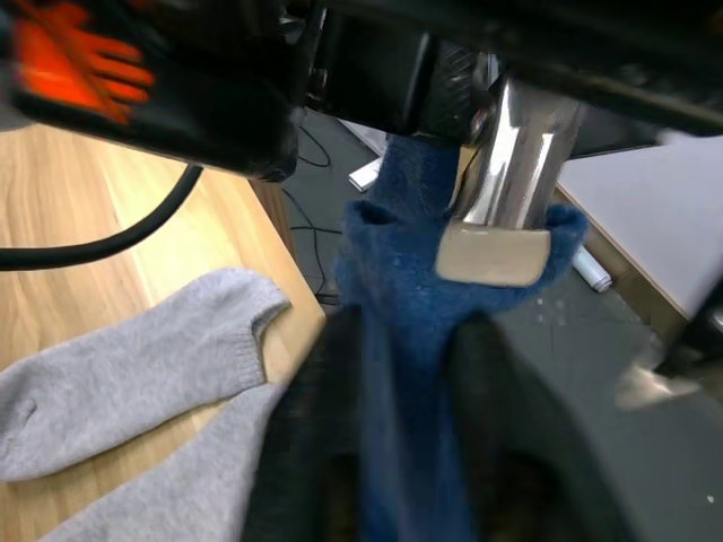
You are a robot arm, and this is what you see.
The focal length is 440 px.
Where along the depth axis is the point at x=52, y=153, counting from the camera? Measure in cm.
37.7 centimeters
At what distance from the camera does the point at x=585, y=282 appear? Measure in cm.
108.4 centimeters
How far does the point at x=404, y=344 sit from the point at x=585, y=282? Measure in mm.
1142 millimeters
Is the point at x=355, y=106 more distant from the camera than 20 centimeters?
no
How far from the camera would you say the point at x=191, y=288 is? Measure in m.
0.300 meters
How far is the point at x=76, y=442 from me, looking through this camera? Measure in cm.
24.4 centimeters
